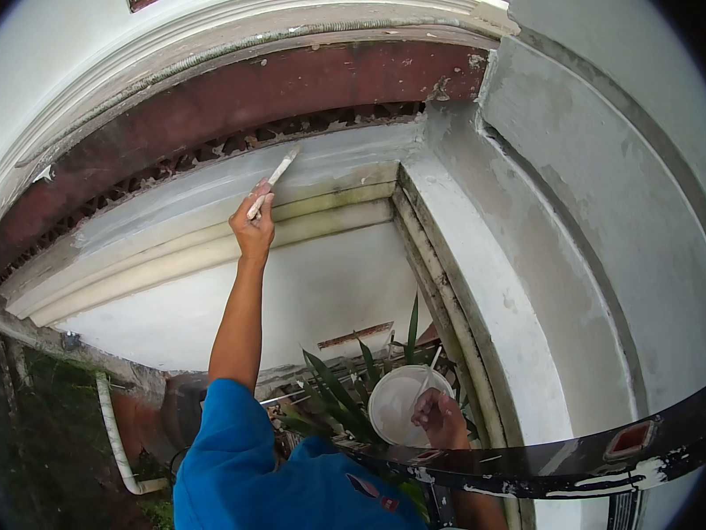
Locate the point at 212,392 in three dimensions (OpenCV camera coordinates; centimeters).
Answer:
(-19.4, 17.9, 31.1)

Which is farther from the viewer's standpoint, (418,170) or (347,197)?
(347,197)

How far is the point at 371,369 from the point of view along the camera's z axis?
942 millimetres

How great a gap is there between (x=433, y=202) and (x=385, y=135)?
20.3cm

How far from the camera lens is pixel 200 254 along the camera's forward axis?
27.36 inches

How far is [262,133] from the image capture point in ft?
1.72

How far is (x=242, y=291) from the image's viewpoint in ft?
1.36

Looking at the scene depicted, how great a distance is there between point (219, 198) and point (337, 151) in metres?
0.29

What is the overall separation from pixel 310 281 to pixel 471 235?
0.76 m

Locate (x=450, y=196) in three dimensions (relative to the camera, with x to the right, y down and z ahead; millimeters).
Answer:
(206, -143, 530)

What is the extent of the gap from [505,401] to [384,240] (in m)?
0.69

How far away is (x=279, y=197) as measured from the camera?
586 millimetres

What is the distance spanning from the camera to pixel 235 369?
1.201ft

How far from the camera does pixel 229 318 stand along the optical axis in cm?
39.6

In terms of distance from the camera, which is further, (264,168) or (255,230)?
(264,168)

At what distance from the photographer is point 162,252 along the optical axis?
611 millimetres

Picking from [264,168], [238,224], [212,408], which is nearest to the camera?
[212,408]

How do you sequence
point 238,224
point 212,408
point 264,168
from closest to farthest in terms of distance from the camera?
1. point 212,408
2. point 238,224
3. point 264,168

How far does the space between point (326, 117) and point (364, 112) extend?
0.09m

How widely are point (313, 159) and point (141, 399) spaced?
1.93 metres

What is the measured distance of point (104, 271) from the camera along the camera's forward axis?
562 mm

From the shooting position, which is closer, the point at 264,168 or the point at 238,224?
the point at 238,224

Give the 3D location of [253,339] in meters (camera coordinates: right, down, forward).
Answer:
(-0.160, 0.120, 0.406)
